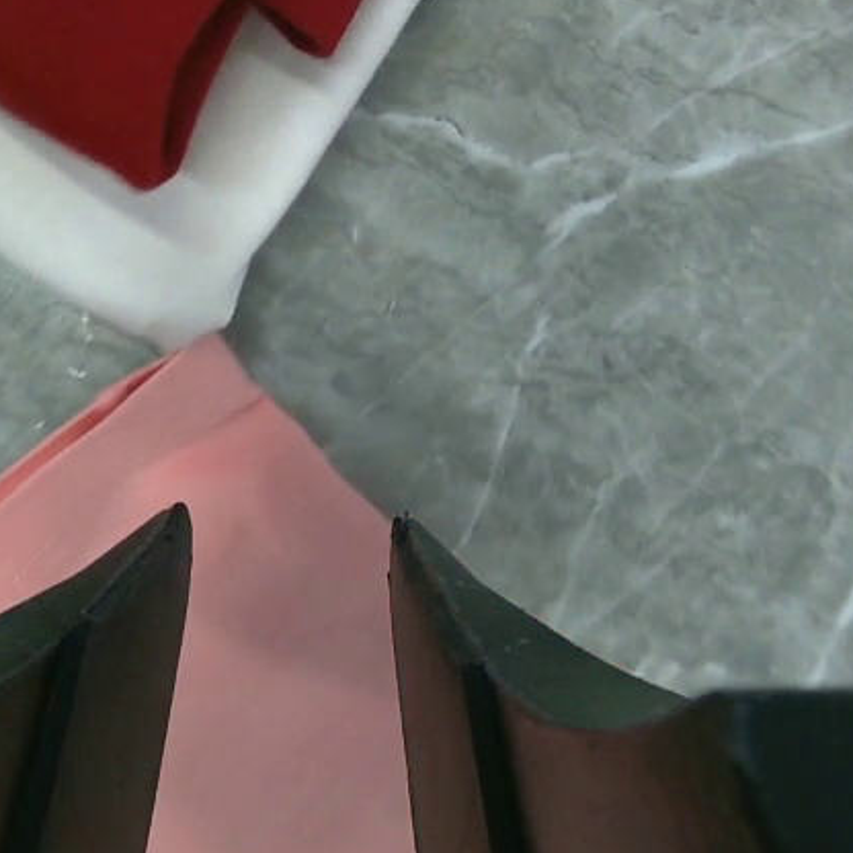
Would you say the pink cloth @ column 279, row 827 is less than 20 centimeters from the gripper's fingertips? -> yes
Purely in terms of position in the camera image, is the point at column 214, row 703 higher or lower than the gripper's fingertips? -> In the camera image, the point at column 214, row 703 appears lower than the gripper's fingertips.
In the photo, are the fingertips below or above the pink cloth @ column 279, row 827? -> In the photo, the fingertips are above the pink cloth @ column 279, row 827.
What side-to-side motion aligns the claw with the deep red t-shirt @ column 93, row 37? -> Measured sideways from the fingers, the position of the deep red t-shirt @ column 93, row 37 is 2.6 centimeters to the left.
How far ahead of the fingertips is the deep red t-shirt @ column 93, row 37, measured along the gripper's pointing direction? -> Ignoring sideways offset, the deep red t-shirt @ column 93, row 37 is ahead of the fingertips along the approach axis by 3.1 centimeters.
